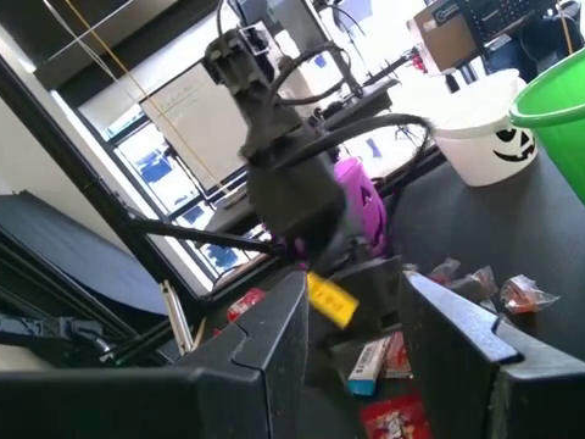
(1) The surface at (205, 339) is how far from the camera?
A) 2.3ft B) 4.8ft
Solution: A) 2.3ft
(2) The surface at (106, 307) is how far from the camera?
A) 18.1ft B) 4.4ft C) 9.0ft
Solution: C) 9.0ft
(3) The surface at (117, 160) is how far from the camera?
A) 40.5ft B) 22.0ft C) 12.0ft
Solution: C) 12.0ft
